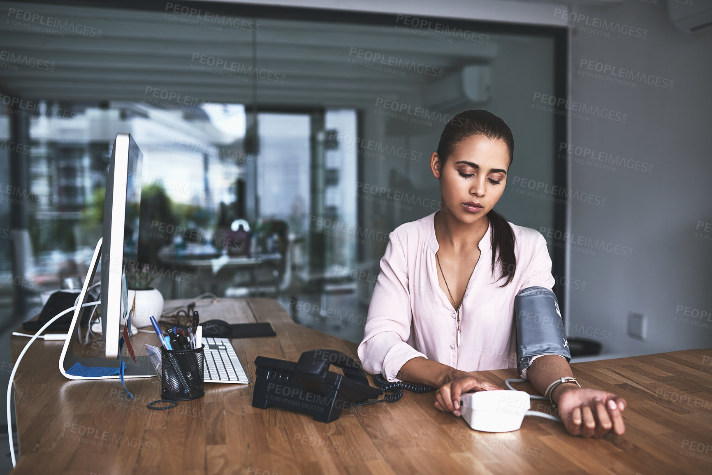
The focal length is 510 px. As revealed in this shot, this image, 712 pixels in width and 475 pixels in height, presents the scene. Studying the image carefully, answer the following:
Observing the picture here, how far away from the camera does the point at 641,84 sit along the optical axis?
3.21m

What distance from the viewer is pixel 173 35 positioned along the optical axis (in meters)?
3.54

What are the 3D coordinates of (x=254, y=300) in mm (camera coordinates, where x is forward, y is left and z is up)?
(2496, 496, -309)

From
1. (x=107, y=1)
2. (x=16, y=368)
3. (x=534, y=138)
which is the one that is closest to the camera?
(x=16, y=368)

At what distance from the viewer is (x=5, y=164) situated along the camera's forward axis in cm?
356

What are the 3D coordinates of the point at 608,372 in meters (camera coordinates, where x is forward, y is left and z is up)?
(1.29, -0.64, -0.34)

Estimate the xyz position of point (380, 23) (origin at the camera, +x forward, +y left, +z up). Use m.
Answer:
(3.70, -0.18, 1.54)

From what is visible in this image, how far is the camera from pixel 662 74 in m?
3.03

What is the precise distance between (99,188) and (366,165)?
6.49ft

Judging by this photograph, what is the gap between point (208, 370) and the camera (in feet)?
4.20

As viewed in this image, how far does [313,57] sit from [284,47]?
0.22 m

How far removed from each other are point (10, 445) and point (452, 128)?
4.28 feet

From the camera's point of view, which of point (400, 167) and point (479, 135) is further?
point (400, 167)

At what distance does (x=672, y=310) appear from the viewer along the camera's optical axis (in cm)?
295

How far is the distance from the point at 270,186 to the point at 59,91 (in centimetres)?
162

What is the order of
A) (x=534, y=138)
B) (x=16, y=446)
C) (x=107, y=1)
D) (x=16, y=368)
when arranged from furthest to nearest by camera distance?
(x=534, y=138) → (x=107, y=1) → (x=16, y=446) → (x=16, y=368)

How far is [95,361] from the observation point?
4.63ft

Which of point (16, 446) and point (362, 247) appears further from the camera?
point (362, 247)

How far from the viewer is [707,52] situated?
8.87 ft

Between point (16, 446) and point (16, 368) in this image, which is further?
point (16, 446)

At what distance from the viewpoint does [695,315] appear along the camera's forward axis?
9.12 ft

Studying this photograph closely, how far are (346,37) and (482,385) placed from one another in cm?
323

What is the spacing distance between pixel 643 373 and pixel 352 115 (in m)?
2.94
